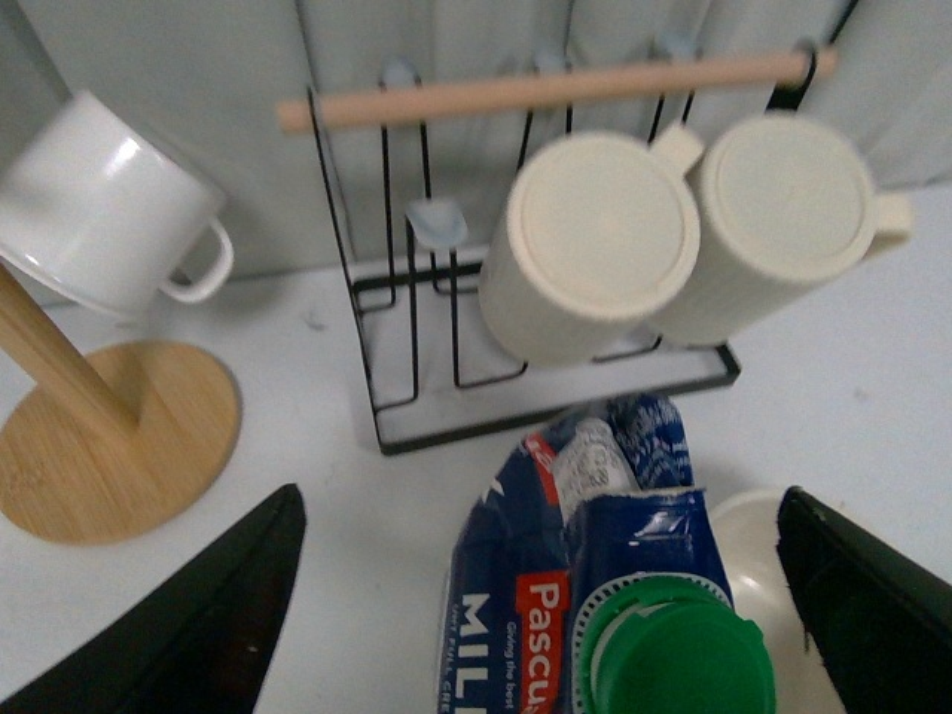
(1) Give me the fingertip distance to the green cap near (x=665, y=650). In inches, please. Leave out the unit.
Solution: 1.2
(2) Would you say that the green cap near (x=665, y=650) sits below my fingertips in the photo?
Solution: yes
